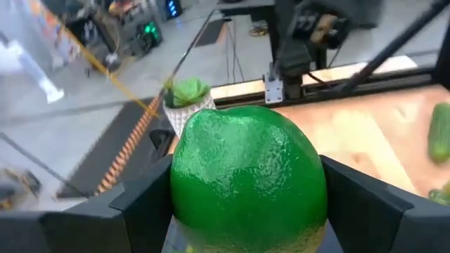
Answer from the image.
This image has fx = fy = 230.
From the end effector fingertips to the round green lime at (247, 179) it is 1.6 inches.
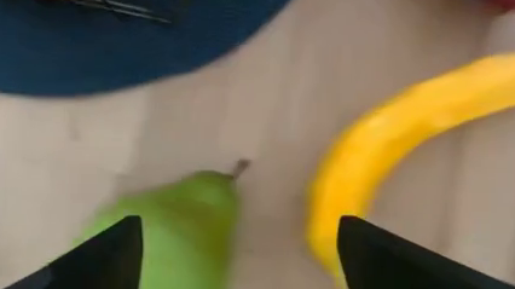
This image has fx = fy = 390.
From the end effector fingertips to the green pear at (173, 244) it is 2.8 inches.
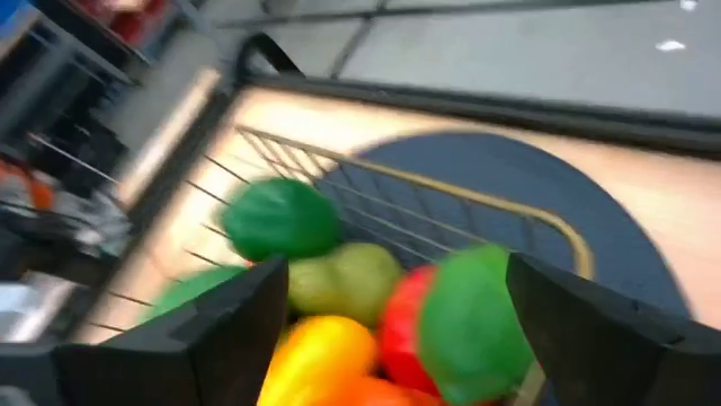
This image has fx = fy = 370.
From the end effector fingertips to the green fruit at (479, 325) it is 2.2 inches.
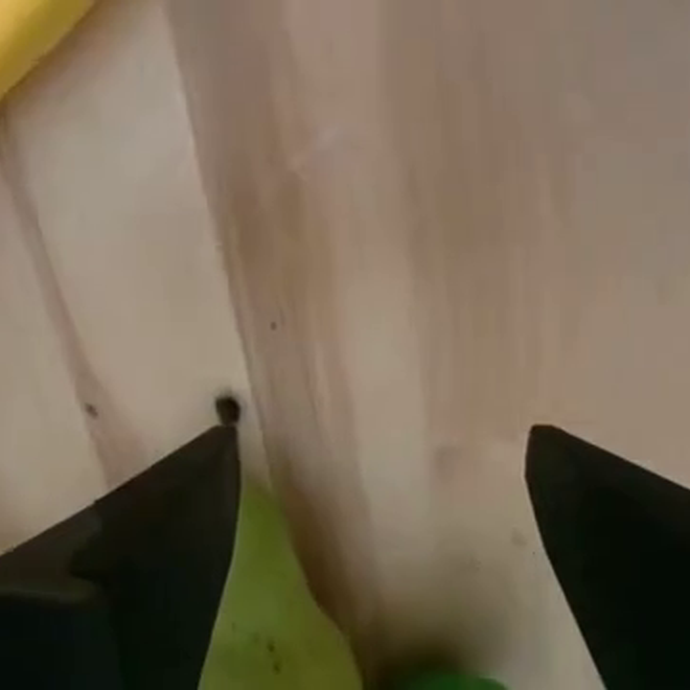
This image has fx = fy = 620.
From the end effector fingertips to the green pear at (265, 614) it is 2.6 inches.
